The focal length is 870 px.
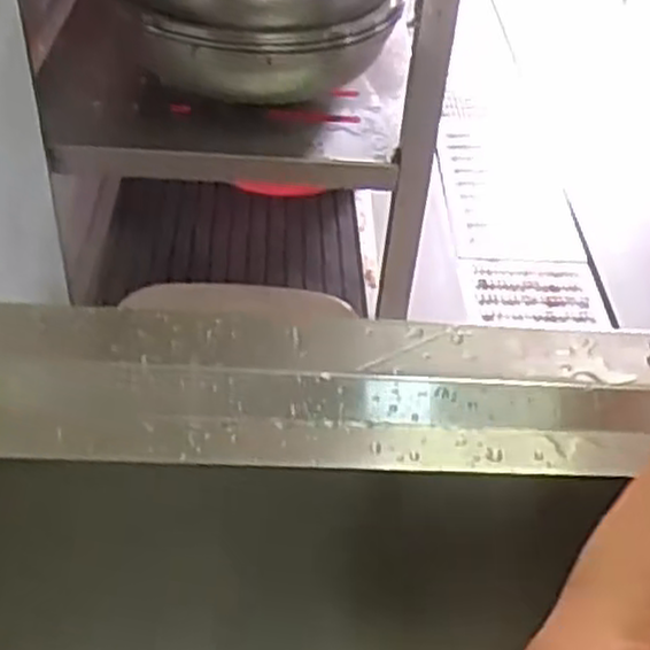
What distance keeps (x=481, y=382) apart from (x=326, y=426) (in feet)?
0.309

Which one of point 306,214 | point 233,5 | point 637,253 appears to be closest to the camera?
point 233,5

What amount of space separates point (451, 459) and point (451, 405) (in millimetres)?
33

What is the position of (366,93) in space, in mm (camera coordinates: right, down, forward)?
(54, -301, 1116)

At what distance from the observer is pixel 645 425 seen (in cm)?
50.5

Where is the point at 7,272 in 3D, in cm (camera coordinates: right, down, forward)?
(-37.4, -6.2, 103.8)

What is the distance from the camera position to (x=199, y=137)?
3.236 feet

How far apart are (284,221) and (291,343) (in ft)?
3.151

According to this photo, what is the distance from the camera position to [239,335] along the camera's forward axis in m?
0.508

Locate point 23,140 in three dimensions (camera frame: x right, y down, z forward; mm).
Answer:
(-321, -197, 931)

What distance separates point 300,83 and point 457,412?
0.606m

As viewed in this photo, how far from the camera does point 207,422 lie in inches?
19.29

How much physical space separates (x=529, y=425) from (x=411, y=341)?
0.085 meters

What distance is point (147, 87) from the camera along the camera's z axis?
1056mm

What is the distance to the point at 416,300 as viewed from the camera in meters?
1.762

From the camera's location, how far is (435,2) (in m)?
0.835

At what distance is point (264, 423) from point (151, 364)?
7.2cm

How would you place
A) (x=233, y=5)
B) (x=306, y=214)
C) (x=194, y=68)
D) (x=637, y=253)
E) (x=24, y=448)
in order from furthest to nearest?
(x=637, y=253) → (x=306, y=214) → (x=194, y=68) → (x=233, y=5) → (x=24, y=448)

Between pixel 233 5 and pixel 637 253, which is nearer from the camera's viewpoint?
pixel 233 5

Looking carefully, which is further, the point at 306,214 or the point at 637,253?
the point at 637,253

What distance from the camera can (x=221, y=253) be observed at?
1.410 metres

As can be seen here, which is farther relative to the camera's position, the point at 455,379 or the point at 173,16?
the point at 173,16

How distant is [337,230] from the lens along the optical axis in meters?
1.525
